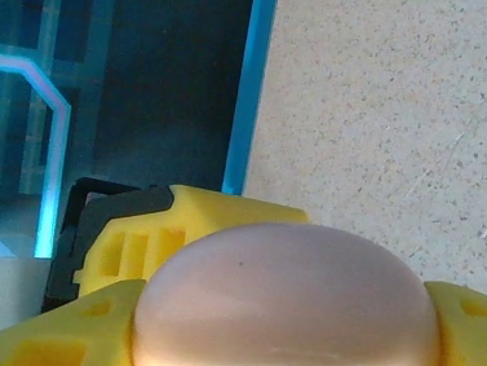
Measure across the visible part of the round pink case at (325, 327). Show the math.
Real size ~ 4.7 cm
Edge pixels: (134, 314), (438, 336)
Size in the image = sqrt((438 - 134)**2 + (336 - 314)**2) = 305 px
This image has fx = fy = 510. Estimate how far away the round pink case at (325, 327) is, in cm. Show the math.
Depth = focal length * real size / size in the image = 510 * 4.7 / 305 = 7.9 cm
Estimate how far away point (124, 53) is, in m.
0.608
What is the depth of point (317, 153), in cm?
49.9
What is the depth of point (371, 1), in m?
0.454
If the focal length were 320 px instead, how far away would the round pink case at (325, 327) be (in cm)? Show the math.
Depth = focal length * real size / size in the image = 320 * 4.7 / 305 = 4.9 cm
